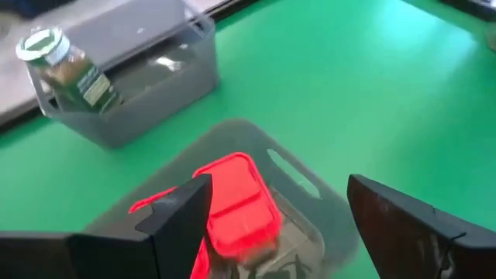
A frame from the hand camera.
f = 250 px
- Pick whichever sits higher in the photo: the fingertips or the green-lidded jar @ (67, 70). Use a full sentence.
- In the photo, the green-lidded jar @ (67, 70) appears higher than the fingertips.
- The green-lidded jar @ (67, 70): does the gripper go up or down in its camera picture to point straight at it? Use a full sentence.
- To face the green-lidded jar @ (67, 70) head-on, the arm should shift in its camera frame up.
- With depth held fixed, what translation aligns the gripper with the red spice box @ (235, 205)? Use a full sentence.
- Pointing the fingers straight at the red spice box @ (235, 205) calls for a shift of 2.0cm to the left and 4.0cm down.
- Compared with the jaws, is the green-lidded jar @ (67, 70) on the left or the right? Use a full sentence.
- To line up with the green-lidded jar @ (67, 70), the gripper must shift left.
